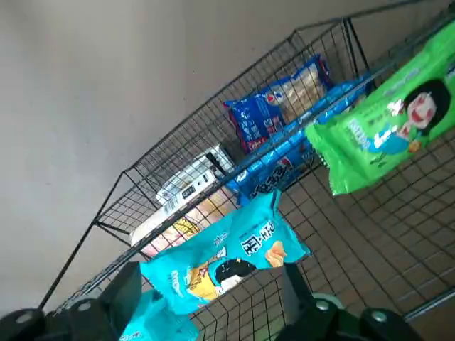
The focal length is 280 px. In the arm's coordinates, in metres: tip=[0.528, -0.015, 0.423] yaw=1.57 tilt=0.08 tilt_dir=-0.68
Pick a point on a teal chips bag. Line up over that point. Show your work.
Teal chips bag: at (228, 259)
Spot straight below the gripper: (219, 237)
Gap right in the image: about 0.008 m
Gap up in the image: about -0.006 m
Image right, in the arm's axes = (cos(yaw), sin(yaw)) = (cos(1.57), sin(1.57)) = (0.001, 1.000)
Image up, in the arm's axes = (-sin(yaw), cos(yaw)) = (-1.000, 0.001)
Move = gap right * image right + gap up * image up = 0.008 * (0.001, 1.000) + (-0.006) * (-1.000, 0.001) = (0.006, 0.008) m
Goal = tip + move = (0.528, -0.015) + (0.006, 0.008) = (0.534, -0.007) m
Distance to move = sqrt(0.006^2 + 0.008^2) = 0.010 m
Lined up before moving (within 0.02 m)? 0.010 < 0.02, so yes
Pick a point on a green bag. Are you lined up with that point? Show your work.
Green bag: at (388, 128)
Spot straight below the gripper: (219, 237)
Gap right in the image: about 0.103 m
Gap up in the image: about 0.077 m
Image right, in the arm's axes = (cos(yaw), sin(yaw)) = (cos(1.57), sin(1.57)) = (0.001, 1.000)
Image up, in the arm's axes = (-sin(yaw), cos(yaw)) = (-1.000, 0.001)
Move = gap right * image right + gap up * image up = 0.103 * (0.001, 1.000) + 0.077 * (-1.000, 0.001) = (-0.077, 0.103) m
Goal = tip + move = (0.528, -0.015) + (-0.077, 0.103) = (0.451, 0.088) m
Distance to move = sqrt((-0.077)^2 + 0.103^2) = 0.129 m
Lined up (within 0.02 m)? 0.129 >= 0.02, so no
